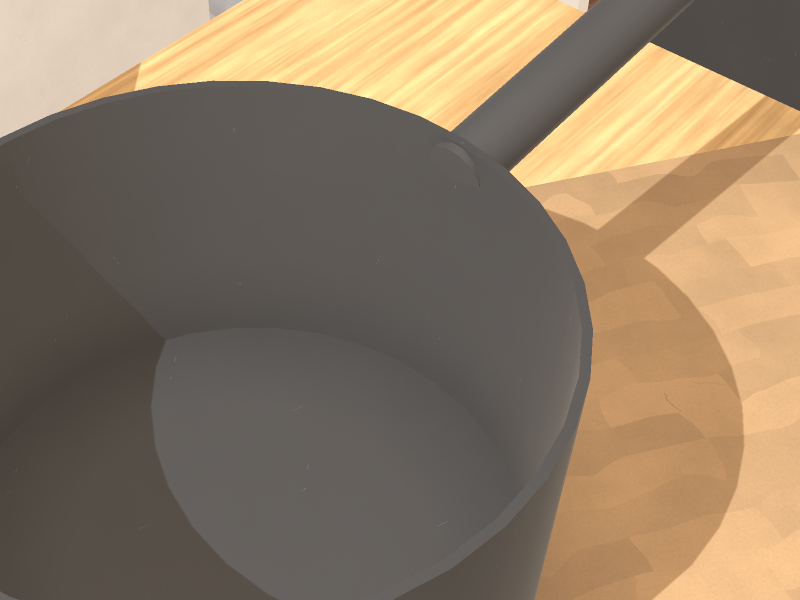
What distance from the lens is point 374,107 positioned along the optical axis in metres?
0.415

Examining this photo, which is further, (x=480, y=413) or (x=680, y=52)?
(x=680, y=52)

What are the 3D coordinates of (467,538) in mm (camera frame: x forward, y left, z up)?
(436, -22, -79)

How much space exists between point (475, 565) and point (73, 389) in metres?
0.216

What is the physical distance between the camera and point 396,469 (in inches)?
17.89

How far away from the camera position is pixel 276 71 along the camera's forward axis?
2.020ft

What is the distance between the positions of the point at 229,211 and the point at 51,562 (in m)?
0.131

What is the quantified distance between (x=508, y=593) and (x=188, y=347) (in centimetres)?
19.0

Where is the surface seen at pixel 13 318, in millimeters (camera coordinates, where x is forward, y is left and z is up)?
(436, 128, -6)

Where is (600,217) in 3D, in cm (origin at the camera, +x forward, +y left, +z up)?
(55.3, -8.4, 3.5)

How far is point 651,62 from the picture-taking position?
630mm

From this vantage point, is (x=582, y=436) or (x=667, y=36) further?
(x=667, y=36)

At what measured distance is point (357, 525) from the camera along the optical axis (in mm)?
438

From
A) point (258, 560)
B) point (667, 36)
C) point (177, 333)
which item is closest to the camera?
point (258, 560)

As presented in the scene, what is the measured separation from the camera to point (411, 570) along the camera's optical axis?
427 millimetres

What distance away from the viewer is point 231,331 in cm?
49.6

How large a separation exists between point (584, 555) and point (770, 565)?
0.062 metres

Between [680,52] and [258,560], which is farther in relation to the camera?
[680,52]

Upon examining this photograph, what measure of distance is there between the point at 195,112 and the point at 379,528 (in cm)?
14.9

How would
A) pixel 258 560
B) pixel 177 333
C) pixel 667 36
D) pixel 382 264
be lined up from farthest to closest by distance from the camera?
pixel 667 36, pixel 177 333, pixel 382 264, pixel 258 560

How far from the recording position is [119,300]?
46.8 centimetres

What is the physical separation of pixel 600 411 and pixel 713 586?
0.257ft

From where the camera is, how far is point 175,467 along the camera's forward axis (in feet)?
1.483
